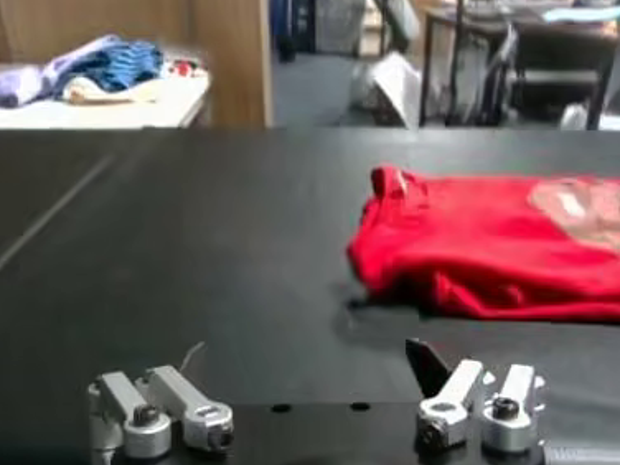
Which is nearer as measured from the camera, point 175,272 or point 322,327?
point 322,327

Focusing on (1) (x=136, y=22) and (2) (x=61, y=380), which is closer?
(2) (x=61, y=380)

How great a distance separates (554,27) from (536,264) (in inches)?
76.11

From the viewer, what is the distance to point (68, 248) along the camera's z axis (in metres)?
0.446

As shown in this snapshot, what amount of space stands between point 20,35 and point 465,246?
1418 mm

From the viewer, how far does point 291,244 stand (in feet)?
1.505

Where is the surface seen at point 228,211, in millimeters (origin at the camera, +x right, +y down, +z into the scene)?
(-78, -20, 517)

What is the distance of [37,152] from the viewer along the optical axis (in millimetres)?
670

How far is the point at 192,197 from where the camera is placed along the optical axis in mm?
549

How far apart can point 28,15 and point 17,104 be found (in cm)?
64.1

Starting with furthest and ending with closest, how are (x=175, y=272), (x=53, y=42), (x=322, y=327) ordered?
(x=53, y=42) → (x=175, y=272) → (x=322, y=327)

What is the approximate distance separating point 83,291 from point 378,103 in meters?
3.570

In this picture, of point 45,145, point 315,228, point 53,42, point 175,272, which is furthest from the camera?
point 53,42

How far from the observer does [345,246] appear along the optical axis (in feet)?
1.498

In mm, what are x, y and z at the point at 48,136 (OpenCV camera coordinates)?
(-364, -134, 734)

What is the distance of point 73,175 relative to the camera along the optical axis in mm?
599

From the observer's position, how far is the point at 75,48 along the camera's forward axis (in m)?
1.429

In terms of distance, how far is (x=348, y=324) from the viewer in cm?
35.9

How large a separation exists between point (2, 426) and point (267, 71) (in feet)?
3.239

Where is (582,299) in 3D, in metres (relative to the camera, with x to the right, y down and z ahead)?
(0.180, 0.044, 0.365)

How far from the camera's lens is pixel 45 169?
0.621 meters

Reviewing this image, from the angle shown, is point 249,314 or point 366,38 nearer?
point 249,314

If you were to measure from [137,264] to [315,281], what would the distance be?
0.463 feet
